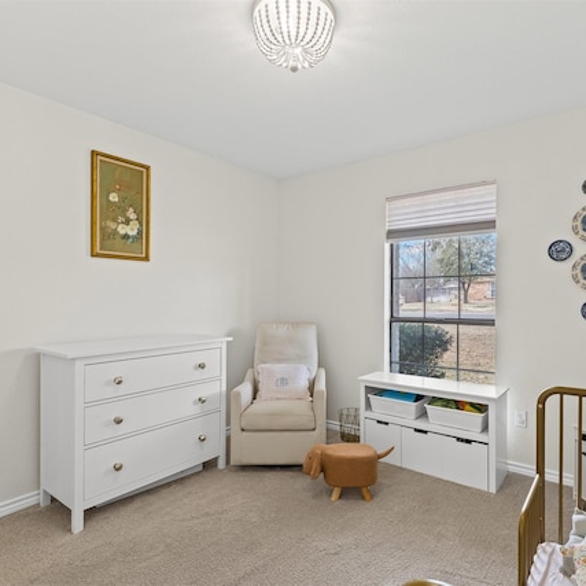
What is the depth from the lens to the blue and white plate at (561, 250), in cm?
271.5
